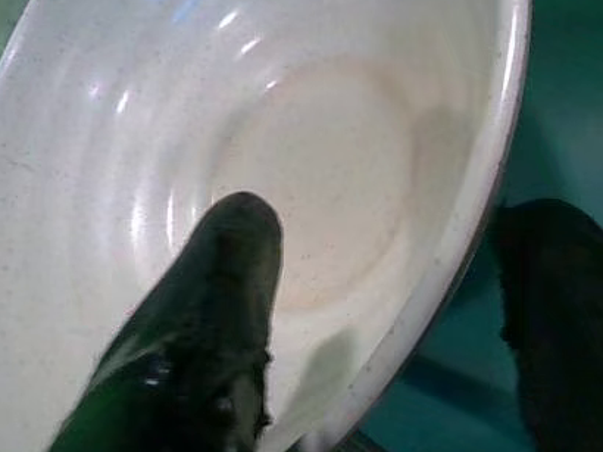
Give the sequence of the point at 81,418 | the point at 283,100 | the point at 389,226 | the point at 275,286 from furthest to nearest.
the point at 283,100 > the point at 389,226 > the point at 275,286 > the point at 81,418

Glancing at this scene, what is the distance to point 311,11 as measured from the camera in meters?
0.169

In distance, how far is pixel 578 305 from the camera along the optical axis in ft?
0.230

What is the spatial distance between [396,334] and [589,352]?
2.3 cm

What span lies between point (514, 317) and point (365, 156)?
7.2cm

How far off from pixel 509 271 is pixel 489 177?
0.058ft

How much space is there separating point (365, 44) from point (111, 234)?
3.91 inches

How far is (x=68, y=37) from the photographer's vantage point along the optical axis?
0.189 meters

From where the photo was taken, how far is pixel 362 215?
0.484ft

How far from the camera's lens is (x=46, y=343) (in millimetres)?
173

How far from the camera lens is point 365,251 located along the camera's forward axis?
144 millimetres

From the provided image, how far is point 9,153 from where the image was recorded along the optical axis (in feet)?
0.610

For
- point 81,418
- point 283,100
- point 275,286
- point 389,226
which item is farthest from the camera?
point 283,100

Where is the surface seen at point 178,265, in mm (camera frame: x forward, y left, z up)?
(84, 17, -5)

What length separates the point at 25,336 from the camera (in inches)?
6.80

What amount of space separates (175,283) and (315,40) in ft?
0.367

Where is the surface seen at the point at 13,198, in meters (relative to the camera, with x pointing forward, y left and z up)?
(0.186, 0.086, 0.009)

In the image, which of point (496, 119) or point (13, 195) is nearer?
point (496, 119)

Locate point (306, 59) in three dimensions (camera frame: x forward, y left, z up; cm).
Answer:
(17.3, -0.1, 4.9)

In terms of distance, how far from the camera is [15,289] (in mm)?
179

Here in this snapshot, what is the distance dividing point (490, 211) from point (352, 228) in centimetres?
7.0

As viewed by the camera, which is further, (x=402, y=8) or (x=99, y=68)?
(x=99, y=68)

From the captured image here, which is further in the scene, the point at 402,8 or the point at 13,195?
the point at 13,195
